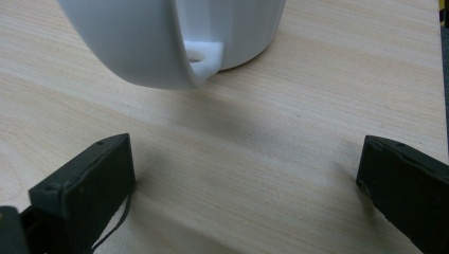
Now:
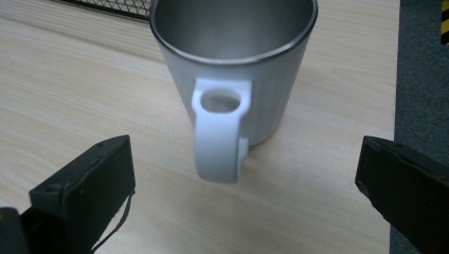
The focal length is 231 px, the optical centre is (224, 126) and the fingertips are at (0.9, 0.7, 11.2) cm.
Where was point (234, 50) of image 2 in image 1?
out of view
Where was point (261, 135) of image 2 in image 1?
[243, 54]
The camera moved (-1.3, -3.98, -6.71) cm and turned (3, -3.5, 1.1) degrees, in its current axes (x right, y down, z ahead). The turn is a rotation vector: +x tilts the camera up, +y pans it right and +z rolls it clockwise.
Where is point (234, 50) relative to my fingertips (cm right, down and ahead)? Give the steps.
In image 1: out of view, so can't triangulate
Depth by eye ~ 17.9 cm
Right of the camera = (x - centre x) * depth / focal length = (234 - 224) * 17.9 / 231 = 0.8 cm
Down from the camera = (y - centre y) * depth / focal length = (50 - 126) * 17.9 / 231 = -5.9 cm
From the fingertips = (right, down, depth) - fingertips = (0.8, -5.9, 17.9) - (0.9, 0.7, 11.2) = (-0.1, -6.6, 6.7) cm
Between the fingers? no
